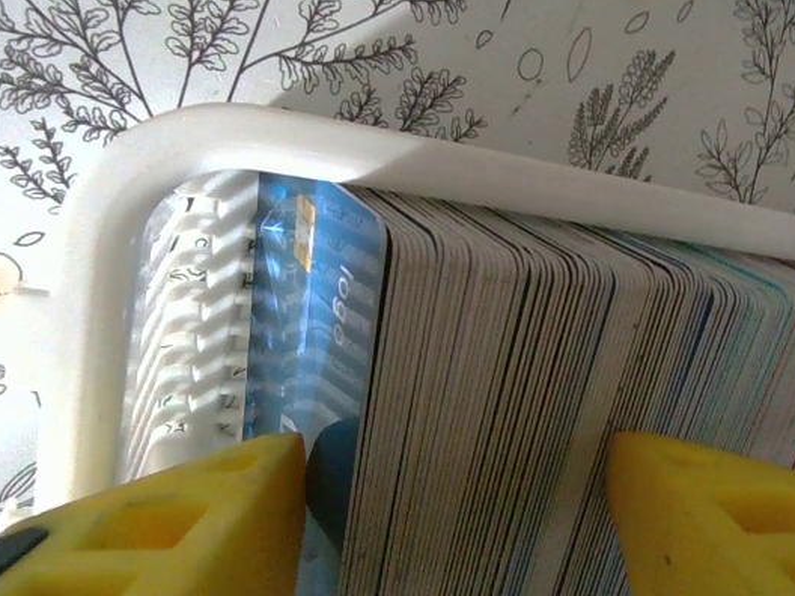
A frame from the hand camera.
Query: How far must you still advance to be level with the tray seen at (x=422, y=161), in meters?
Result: 0.007 meters.
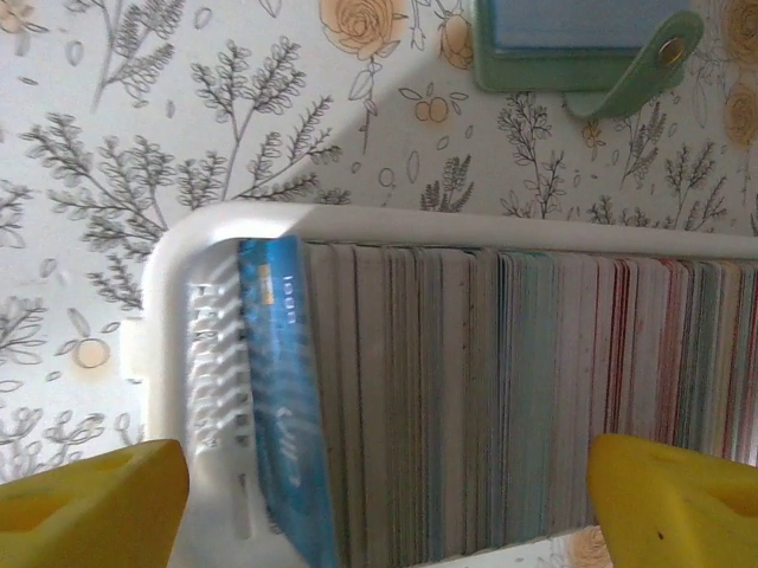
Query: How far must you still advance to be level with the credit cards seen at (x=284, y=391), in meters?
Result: 0.023 meters.
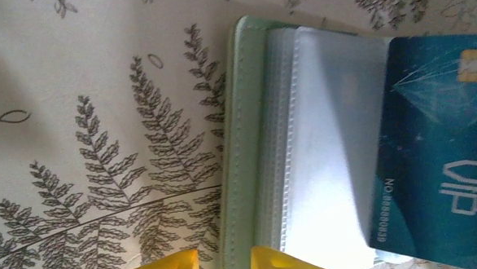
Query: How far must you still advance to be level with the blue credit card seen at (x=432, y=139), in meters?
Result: 0.037 meters.
